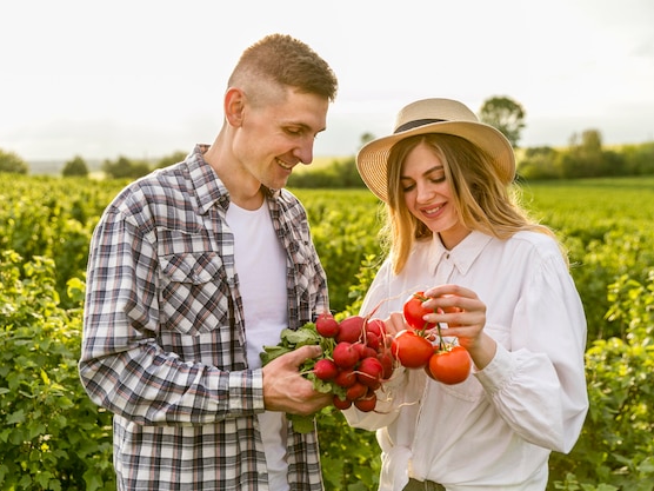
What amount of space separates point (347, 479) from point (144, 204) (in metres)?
2.27

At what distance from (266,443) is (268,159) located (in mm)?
1001

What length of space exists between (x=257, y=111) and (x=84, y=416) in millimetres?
1880

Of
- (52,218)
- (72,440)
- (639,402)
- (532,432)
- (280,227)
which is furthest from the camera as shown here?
(52,218)

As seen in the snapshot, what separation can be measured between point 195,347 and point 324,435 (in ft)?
5.66

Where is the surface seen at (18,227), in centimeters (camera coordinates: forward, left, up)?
(846, 368, 21)

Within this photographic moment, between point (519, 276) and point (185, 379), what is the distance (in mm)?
1136

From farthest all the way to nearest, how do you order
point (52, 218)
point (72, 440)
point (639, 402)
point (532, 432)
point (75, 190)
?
point (75, 190) → point (52, 218) → point (639, 402) → point (72, 440) → point (532, 432)

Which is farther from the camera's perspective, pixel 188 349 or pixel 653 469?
pixel 653 469

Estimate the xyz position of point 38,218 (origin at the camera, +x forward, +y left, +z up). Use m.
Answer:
(8.89, 3.62, 0.34)

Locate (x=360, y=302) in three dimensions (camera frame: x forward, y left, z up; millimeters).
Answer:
(4368, -206, -347)

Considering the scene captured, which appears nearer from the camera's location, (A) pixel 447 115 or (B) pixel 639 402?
(A) pixel 447 115

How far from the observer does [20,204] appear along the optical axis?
30.4ft

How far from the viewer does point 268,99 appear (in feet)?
8.06

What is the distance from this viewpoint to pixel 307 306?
2611mm

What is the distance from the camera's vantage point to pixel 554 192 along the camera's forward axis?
5090cm

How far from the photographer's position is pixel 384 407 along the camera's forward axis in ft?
8.15

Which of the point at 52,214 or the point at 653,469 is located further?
the point at 52,214

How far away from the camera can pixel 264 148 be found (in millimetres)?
2476

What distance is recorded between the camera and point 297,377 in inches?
85.0

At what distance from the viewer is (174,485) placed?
231cm

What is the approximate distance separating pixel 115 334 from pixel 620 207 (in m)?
33.4

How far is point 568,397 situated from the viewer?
226 cm
